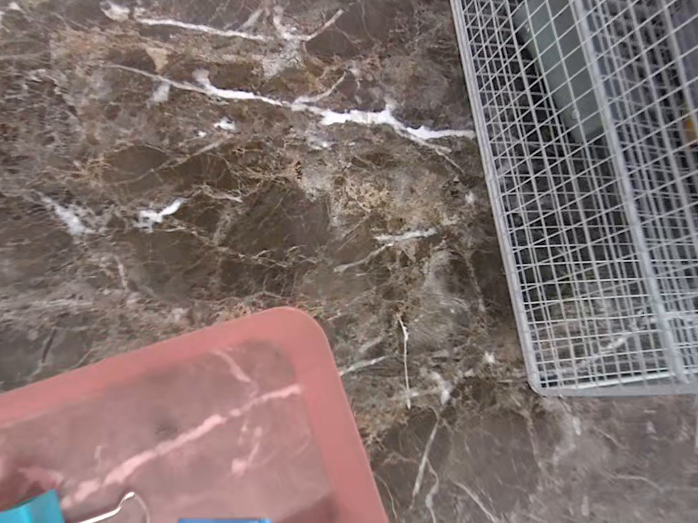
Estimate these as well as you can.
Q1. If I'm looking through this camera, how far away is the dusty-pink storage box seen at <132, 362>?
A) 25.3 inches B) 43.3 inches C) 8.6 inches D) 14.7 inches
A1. C) 8.6 inches

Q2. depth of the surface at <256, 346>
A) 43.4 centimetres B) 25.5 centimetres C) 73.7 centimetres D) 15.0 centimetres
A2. B) 25.5 centimetres

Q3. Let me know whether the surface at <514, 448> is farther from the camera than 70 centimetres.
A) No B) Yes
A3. A) No

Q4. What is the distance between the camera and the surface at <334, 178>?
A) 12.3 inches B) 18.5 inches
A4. A) 12.3 inches

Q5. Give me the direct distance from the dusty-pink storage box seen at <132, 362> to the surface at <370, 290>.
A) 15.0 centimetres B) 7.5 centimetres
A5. A) 15.0 centimetres

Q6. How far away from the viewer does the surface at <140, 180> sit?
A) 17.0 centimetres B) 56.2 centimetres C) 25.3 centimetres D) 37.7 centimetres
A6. C) 25.3 centimetres

